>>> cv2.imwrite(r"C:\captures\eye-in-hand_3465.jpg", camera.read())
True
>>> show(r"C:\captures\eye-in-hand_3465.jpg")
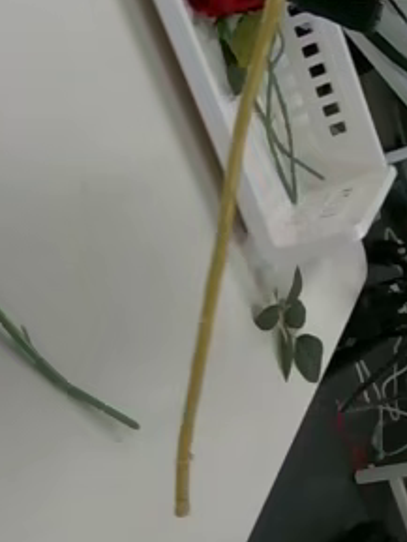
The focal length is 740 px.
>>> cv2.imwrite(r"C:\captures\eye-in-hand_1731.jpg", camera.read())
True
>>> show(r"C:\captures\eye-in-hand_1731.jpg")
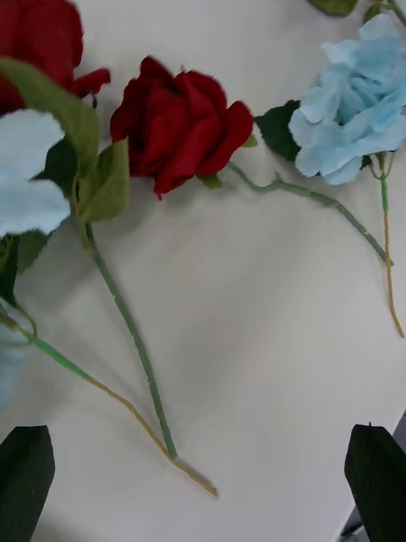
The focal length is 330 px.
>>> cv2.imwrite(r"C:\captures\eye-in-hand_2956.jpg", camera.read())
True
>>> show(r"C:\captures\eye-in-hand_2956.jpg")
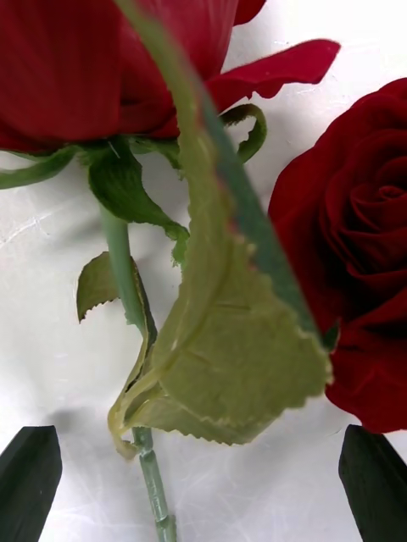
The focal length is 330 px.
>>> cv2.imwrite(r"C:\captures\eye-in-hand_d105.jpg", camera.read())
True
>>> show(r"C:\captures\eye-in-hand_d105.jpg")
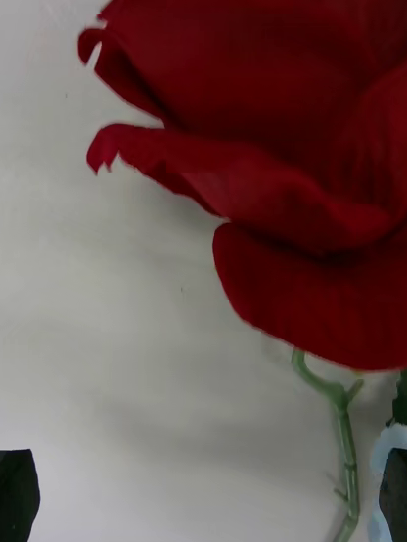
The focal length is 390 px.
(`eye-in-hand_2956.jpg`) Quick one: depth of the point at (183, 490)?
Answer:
Estimated at 122 millimeters.
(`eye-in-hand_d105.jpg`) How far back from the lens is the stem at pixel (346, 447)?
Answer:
161 millimeters, roughly.
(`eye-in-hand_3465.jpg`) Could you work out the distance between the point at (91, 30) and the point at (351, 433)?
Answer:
~2514 millimeters
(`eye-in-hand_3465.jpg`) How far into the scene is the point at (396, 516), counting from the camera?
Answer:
Depth: 3065 millimeters.
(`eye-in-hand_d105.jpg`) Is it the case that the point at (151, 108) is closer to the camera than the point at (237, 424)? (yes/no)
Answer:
yes
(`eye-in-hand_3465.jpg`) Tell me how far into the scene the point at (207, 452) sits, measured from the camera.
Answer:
Roughly 596 millimeters from the viewpoint.
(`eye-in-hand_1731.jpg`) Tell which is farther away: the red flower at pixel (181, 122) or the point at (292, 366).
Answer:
I think the point at (292, 366).
